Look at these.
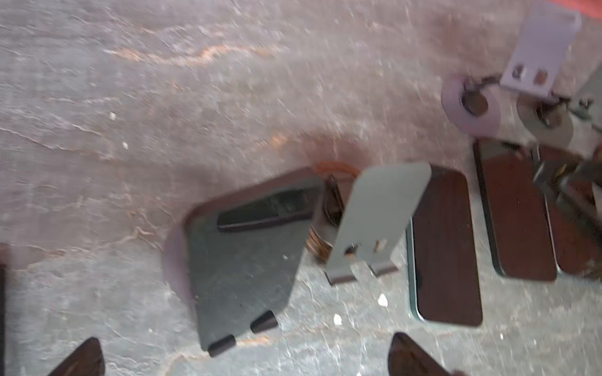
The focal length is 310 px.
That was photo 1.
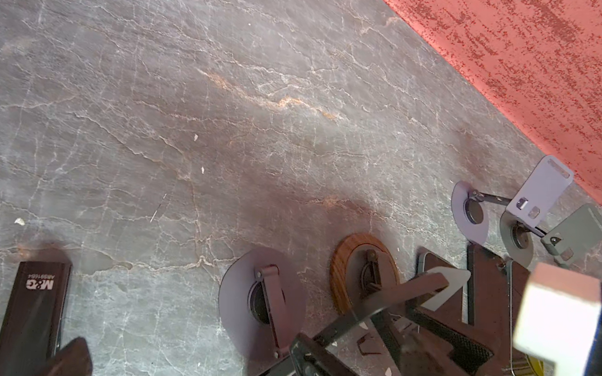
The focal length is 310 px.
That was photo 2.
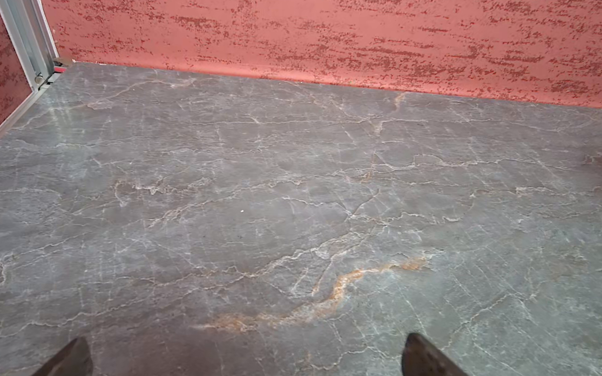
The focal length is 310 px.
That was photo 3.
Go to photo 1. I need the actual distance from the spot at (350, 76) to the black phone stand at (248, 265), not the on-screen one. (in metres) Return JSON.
{"estimate_m": 0.269}

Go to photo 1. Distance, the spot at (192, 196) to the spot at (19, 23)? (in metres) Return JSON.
{"estimate_m": 0.224}

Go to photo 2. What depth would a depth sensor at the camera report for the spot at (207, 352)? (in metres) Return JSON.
{"estimate_m": 0.239}

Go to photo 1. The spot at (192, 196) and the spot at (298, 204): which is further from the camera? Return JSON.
{"estimate": "spot at (192, 196)"}

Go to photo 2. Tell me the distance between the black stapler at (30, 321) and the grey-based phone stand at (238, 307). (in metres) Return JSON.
{"estimate_m": 0.147}

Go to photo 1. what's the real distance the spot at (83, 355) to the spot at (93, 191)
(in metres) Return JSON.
{"estimate_m": 0.196}

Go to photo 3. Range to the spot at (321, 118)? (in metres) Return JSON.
{"estimate_m": 0.365}

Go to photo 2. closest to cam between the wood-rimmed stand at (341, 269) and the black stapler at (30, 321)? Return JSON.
{"estimate": "black stapler"}

